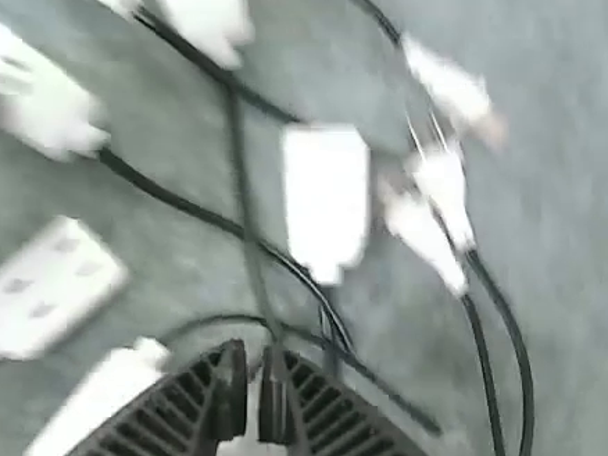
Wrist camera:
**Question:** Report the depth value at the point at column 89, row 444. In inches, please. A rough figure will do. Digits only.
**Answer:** 4

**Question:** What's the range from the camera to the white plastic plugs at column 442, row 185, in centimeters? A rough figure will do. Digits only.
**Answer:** 26

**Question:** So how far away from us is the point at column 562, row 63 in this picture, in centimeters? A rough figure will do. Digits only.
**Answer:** 29

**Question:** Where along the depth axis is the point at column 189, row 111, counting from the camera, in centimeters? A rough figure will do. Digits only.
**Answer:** 26

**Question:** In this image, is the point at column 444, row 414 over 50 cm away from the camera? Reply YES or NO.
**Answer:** NO

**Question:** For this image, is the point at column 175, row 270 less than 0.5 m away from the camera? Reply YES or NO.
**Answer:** YES

